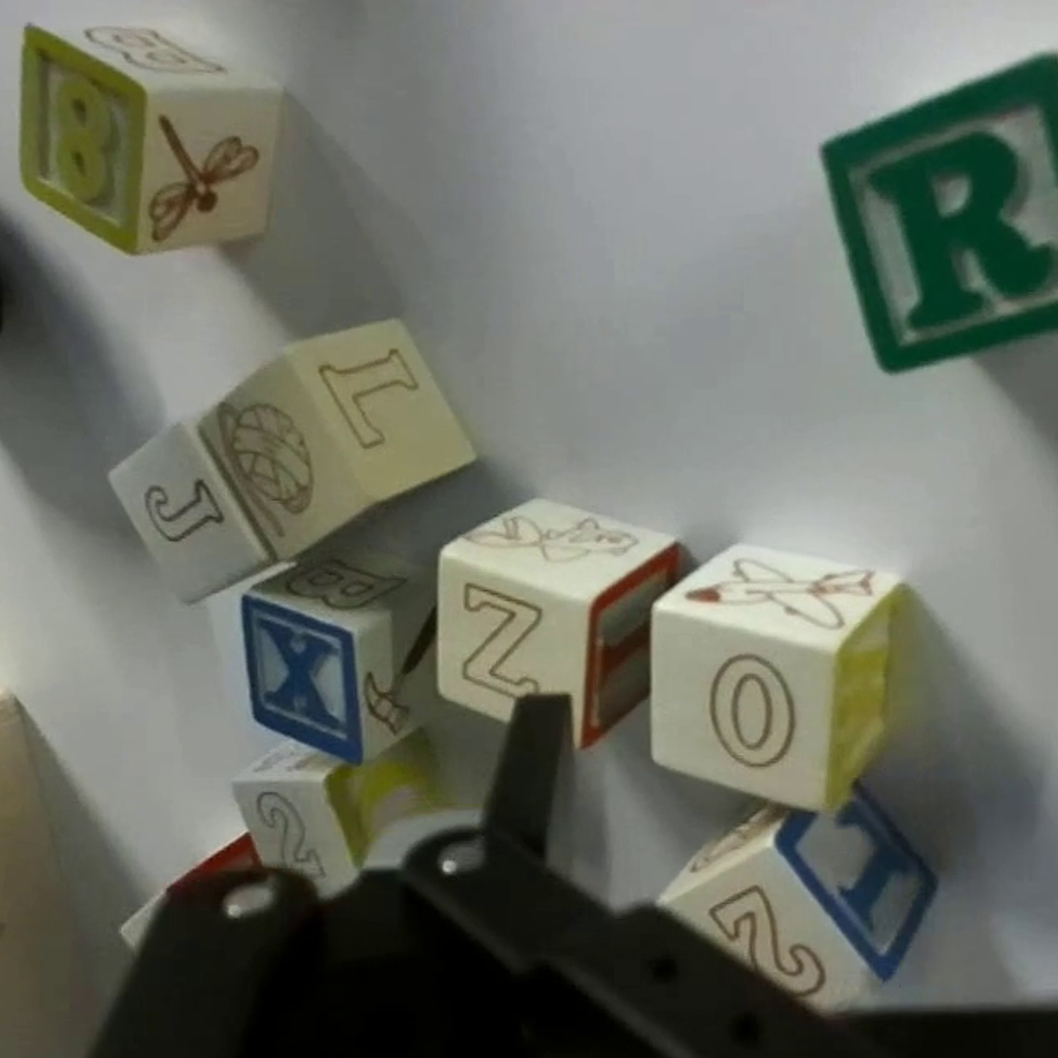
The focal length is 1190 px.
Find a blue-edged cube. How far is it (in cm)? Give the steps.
Position in the image: (820, 900)
Edges: (735, 830), (908, 948)
Span in pixels = sqrt((908 - 735)**2 + (948 - 830)**2) = 209 px
Physical span ~ 3.4 cm
Distance from the camera = focal length * physical span / span in pixels = 1190 * 3.4 / 209 = 19.4 cm
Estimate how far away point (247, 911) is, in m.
0.104
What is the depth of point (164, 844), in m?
0.342
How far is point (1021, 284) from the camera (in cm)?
14.0
